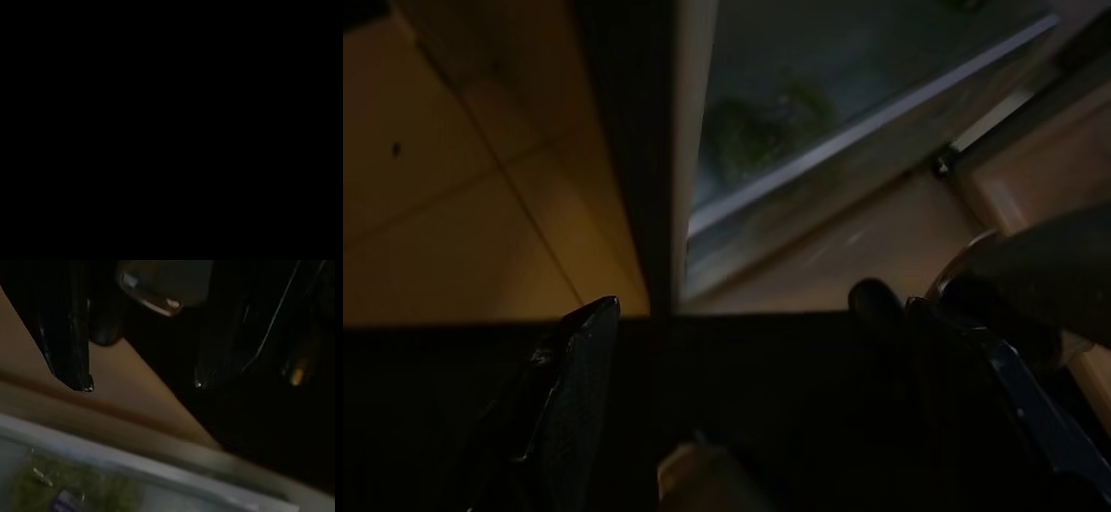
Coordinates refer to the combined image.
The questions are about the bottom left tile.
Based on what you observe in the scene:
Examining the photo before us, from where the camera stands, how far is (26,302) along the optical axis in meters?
0.075

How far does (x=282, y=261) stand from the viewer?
0.073 m

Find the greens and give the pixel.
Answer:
[70, 505]

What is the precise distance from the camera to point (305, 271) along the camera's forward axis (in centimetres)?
7.3

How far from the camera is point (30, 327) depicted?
8.2cm

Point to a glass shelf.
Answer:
(65, 445)

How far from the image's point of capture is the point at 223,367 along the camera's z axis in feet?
0.331
